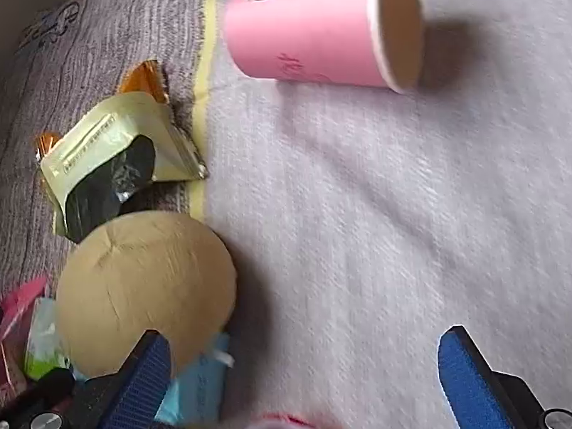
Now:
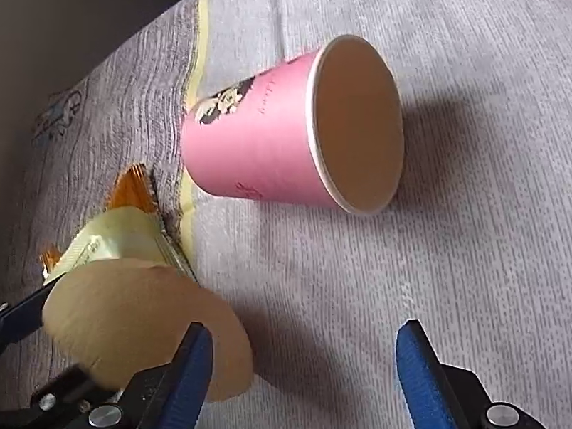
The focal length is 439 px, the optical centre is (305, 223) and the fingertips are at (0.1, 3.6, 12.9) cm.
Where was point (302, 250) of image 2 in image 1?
[323, 129]
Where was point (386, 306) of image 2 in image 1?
[406, 177]
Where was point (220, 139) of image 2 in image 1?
[273, 13]
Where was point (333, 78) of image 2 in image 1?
out of view
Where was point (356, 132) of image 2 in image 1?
[399, 20]
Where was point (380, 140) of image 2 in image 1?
[413, 36]
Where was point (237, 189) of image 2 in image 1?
[279, 60]
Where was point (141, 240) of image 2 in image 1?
[154, 121]
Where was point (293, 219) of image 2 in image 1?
[315, 102]
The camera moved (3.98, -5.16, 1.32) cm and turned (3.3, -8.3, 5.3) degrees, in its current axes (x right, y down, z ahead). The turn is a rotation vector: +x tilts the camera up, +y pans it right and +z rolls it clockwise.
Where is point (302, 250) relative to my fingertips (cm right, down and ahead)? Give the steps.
Match in image 1: (323, 129)
Lens distortion: small
Without the rotation = (323, 129) rotated by (-3.3, 8.3, -5.3) degrees = (379, 150)
Shift in y = 150 - 250 = -100 px
Pixels from centre = 150 - 223 = -73 px
Depth = (focal length * move down - pixels from centre * move ahead) / shift = (439 * (-5.16) - (-73) * 1.32) / (-100) = (-2265.24 - (-96.36)) / (-100) = -2168.88 / (-100) = 21.7 cm
Right of the camera = (x - centre x) * depth / focal length = (302 - 305) * 21.7 / 439 = -0.1 cm
Down from the camera = (y - centre y) * depth / focal length = (250 - 223) * 21.7 / 439 = 1.3 cm
Offset = (right, down, depth) - fingertips = (-0.1, 1.3, 21.7) - (0.1, 3.6, 12.9) = (-0.2, -2.3, 8.8) cm
Between the fingers? no
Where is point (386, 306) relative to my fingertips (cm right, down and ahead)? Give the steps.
Match in image 1: (406, 177)
Lens distortion: small
Without the rotation = (406, 177) rotated by (-3.3, 8.3, -5.3) degrees = (471, 188)
Shift in y = 188 - 306 = -118 px
Pixels from centre = 188 - 223 = -35 px
Depth = (focal length * move down - pixels from centre * move ahead) / shift = (439 * (-5.16) - (-35) * 1.32) / (-118) = (-2265.24 - (-46.2)) / (-118) = -2219.04 / (-118) = 18.8 cm
Right of the camera: about 3.6 cm
Down from the camera: about 3.7 cm
Offset = (right, down, depth) - fingertips = (3.6, 3.7, 18.8) - (0.1, 3.6, 12.9) = (3.5, 0.1, 5.9) cm
Between the fingers? no
